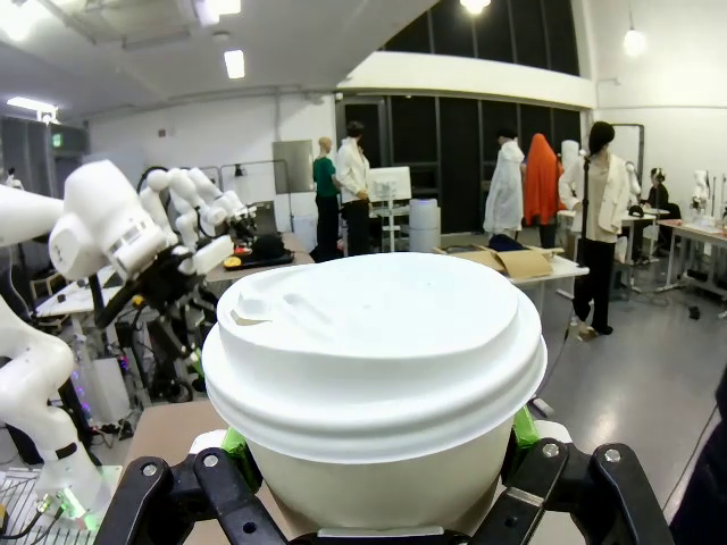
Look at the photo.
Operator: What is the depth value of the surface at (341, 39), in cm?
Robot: 356.1 cm
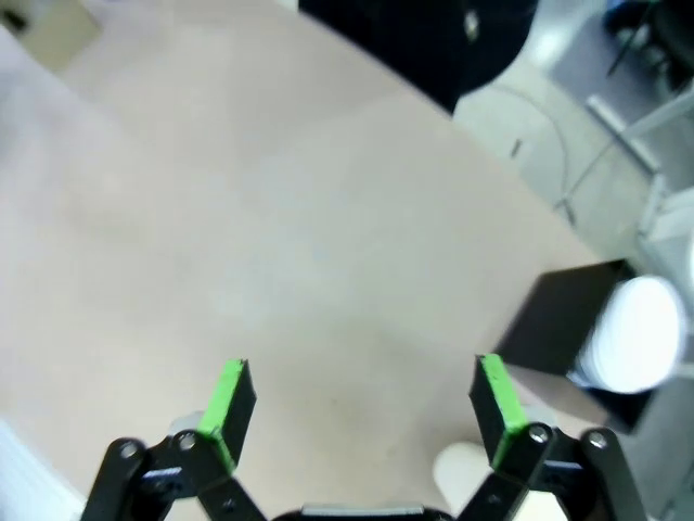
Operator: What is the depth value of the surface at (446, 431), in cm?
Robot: 38.2 cm
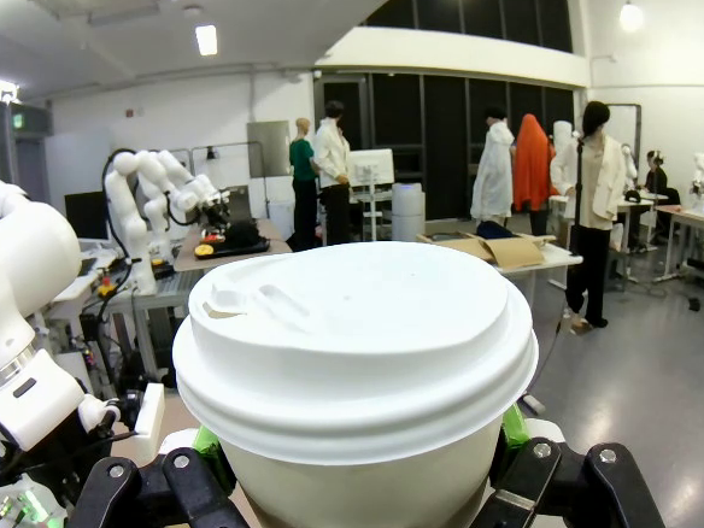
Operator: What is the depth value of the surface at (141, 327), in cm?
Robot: 207.9 cm
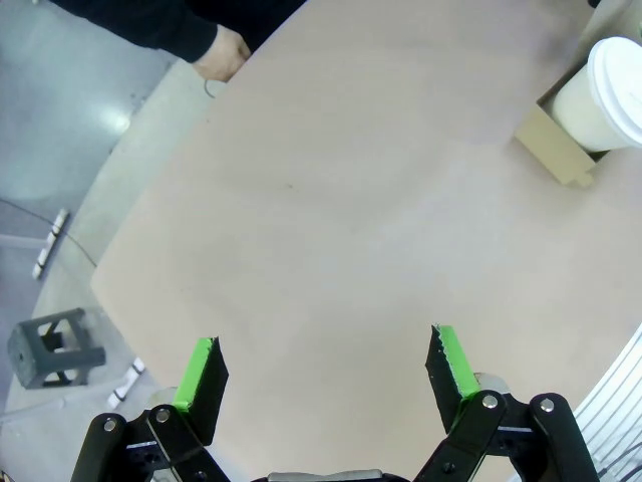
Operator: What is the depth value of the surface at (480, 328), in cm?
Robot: 35.9 cm
